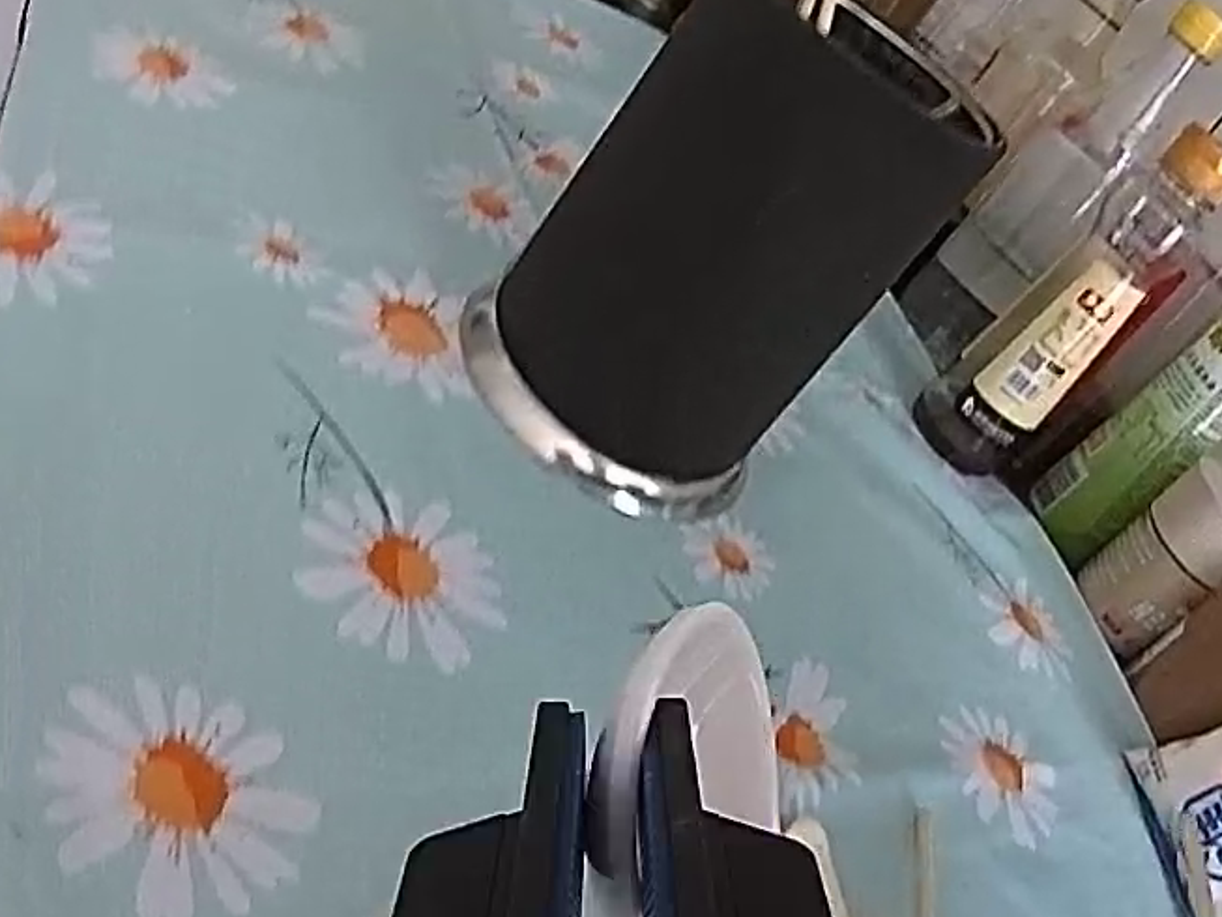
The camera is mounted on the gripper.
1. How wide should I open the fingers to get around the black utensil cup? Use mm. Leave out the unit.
100
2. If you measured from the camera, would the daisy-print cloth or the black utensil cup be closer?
daisy-print cloth
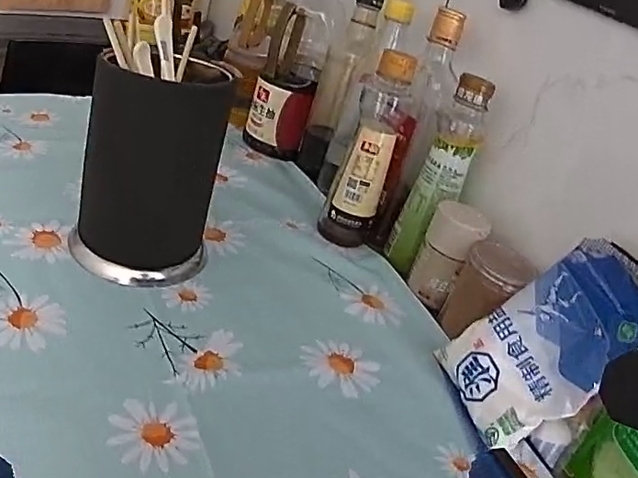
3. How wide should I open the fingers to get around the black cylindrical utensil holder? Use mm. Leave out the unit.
100
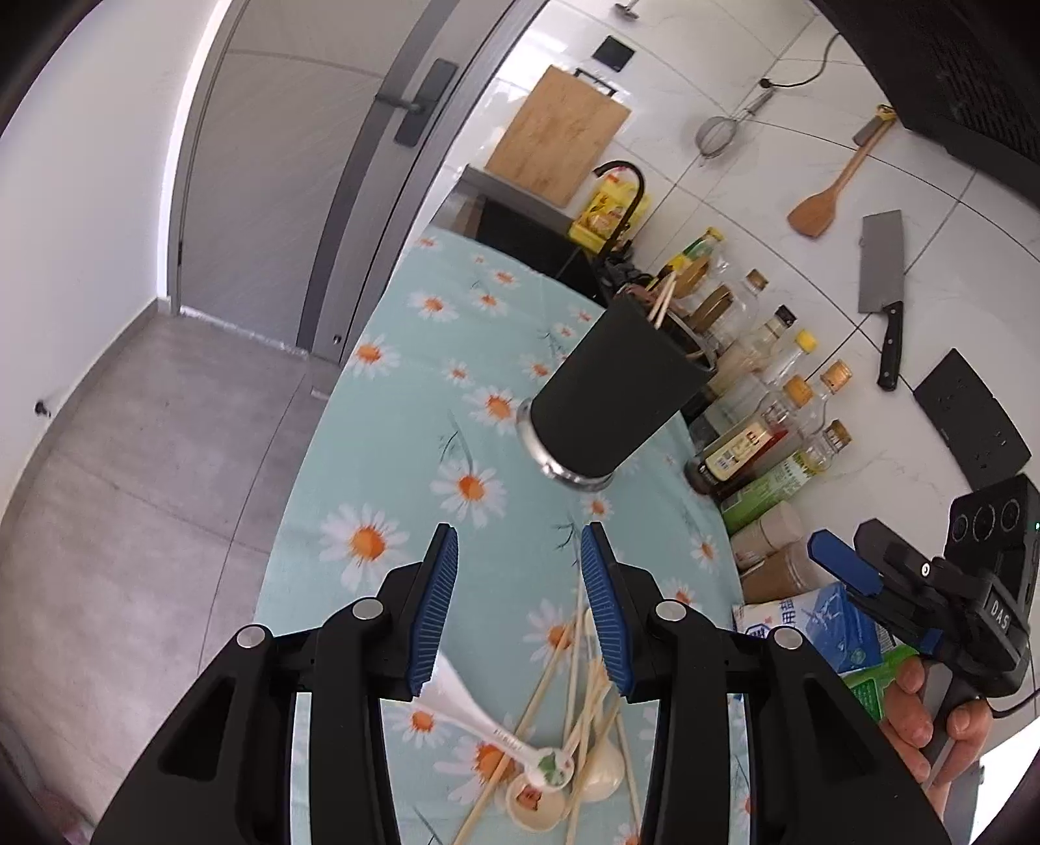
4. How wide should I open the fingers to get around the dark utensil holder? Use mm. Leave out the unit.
99
